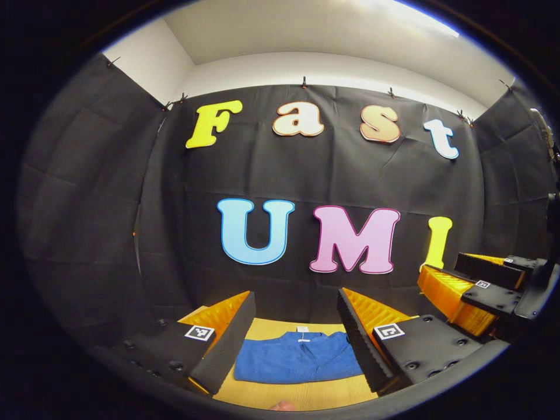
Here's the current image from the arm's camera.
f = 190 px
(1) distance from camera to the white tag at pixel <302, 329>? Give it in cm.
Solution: It's roughly 65.1 cm from the lens.
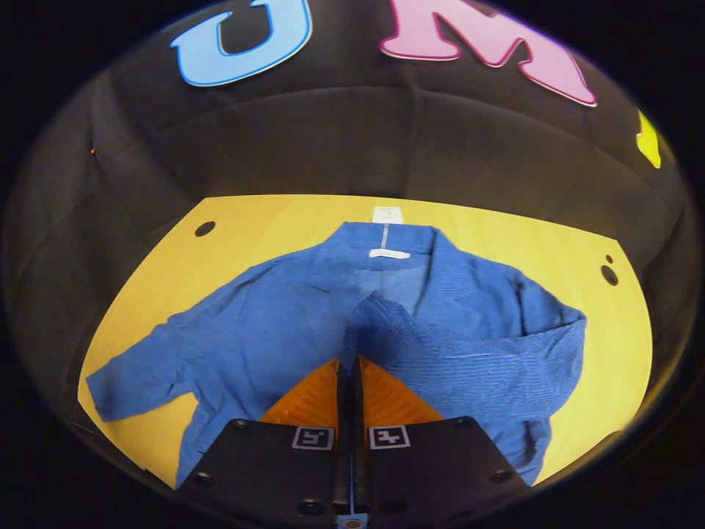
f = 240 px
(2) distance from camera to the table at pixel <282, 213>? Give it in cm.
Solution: It's roughly 44.0 cm from the lens.
